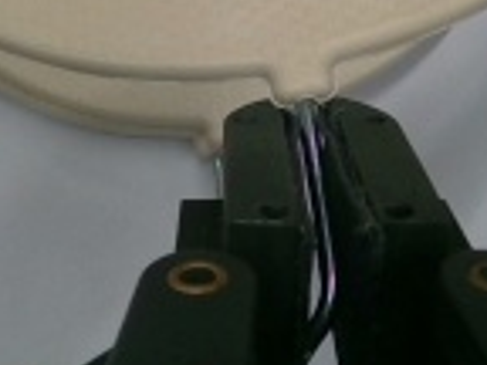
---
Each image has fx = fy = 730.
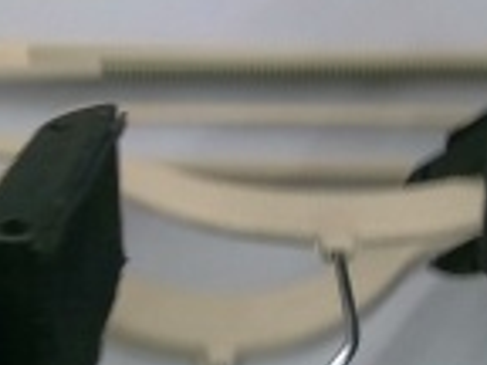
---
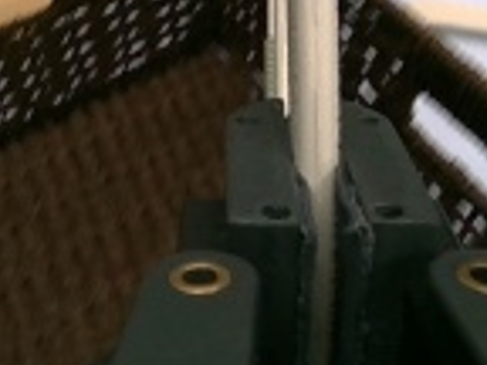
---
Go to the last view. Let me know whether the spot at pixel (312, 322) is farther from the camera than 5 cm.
yes
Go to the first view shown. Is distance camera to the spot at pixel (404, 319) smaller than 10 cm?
yes
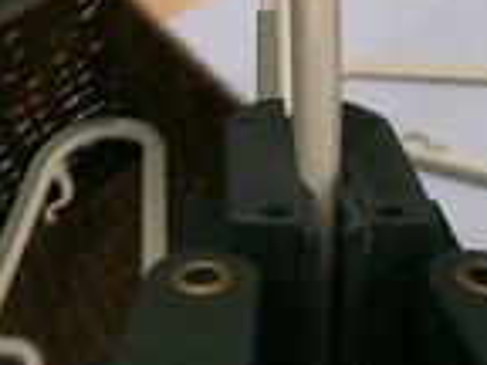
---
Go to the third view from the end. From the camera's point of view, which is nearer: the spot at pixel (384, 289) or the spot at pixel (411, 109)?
spot at pixel (384, 289)
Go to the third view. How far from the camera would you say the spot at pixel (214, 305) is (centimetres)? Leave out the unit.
6.9
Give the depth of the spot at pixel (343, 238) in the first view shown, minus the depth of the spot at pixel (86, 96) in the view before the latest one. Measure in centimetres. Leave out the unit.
-28.9
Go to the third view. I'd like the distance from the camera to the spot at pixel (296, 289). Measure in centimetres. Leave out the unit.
8.2
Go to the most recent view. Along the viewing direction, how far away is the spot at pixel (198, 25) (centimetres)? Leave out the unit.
47.5
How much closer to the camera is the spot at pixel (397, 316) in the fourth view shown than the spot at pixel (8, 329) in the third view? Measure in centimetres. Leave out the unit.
22.6
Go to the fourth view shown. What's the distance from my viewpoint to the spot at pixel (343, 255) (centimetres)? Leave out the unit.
8.4
